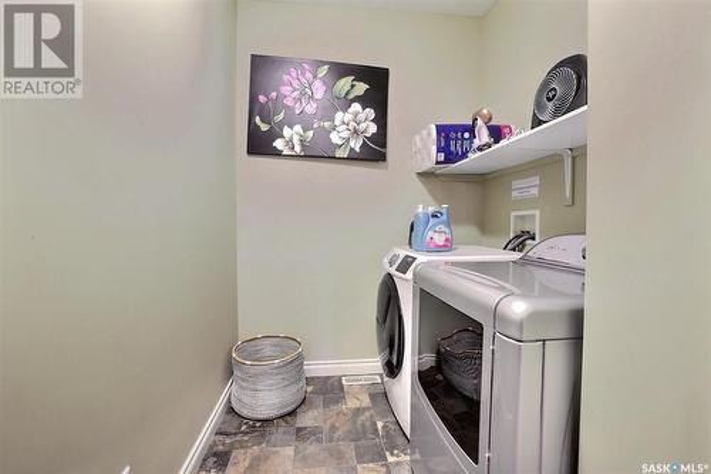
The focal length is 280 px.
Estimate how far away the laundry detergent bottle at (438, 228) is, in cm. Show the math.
Opposite edges: (439, 206), (439, 252)
Physical span ≈ 24.9 cm
Apparent span = 252 - 206 = 46 px
Depth = focal length * physical span / apparent span = 280 * 24.9 / 46 = 151.6 cm
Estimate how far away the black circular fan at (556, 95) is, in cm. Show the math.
Opposite edges: (585, 55), (531, 128)
Physical span ≈ 35.0 cm
Apparent span = sqrt((585 - 531)^2 + (128 - 55)^2) = 91 px
Depth = focal length * physical span / apparent span = 280 * 35.0 / 91 = 107.7 cm
